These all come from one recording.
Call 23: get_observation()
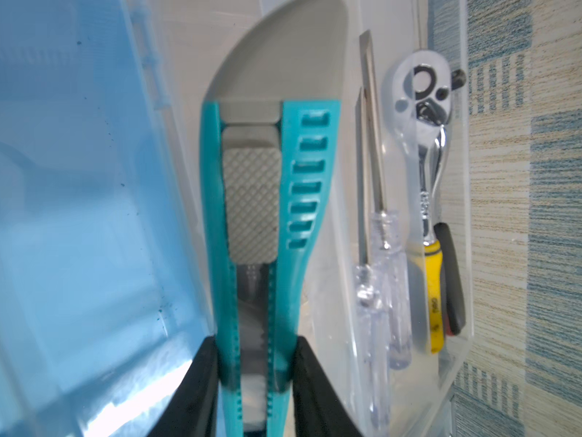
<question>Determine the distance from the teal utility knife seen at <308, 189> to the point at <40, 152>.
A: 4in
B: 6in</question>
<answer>B</answer>
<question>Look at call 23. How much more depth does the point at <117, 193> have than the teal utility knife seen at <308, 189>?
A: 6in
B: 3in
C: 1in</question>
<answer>B</answer>
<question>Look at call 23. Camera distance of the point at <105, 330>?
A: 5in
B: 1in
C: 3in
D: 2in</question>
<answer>A</answer>
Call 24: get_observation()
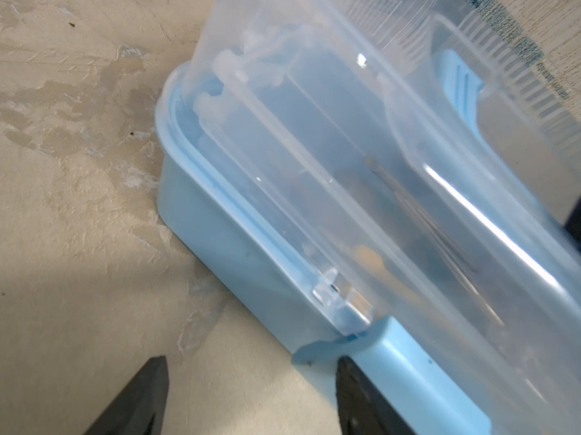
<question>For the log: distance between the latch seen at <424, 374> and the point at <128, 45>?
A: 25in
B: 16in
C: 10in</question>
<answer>C</answer>
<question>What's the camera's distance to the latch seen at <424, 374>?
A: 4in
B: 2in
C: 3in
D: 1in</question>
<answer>A</answer>
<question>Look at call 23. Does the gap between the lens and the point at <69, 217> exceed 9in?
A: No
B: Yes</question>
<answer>A</answer>
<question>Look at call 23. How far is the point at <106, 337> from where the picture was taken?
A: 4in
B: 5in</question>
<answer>B</answer>
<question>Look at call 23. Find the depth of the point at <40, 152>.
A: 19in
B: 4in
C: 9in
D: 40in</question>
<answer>B</answer>
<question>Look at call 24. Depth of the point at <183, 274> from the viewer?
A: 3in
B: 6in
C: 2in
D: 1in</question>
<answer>B</answer>
